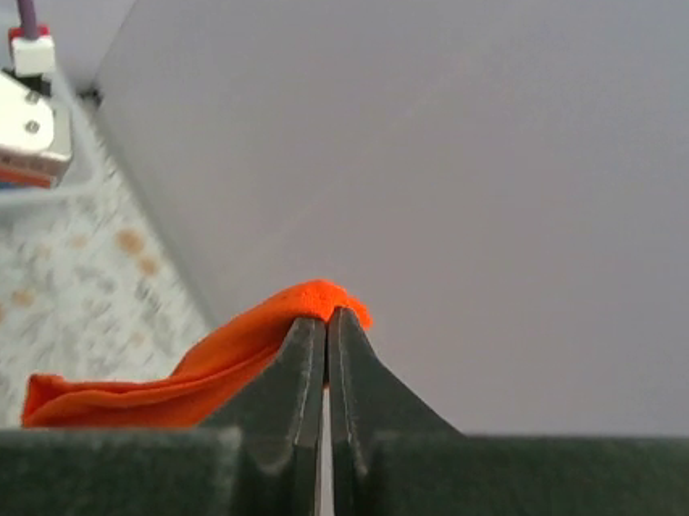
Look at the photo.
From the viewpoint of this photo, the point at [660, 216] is 20.5 inches away.
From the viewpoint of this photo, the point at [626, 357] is 21.9 inches away.
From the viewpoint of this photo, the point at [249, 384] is 3.8 inches away.
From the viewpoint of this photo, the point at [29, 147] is 11.1 inches away.
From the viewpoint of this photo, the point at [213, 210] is 32.1 inches away.
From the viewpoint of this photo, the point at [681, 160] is 19.8 inches away.
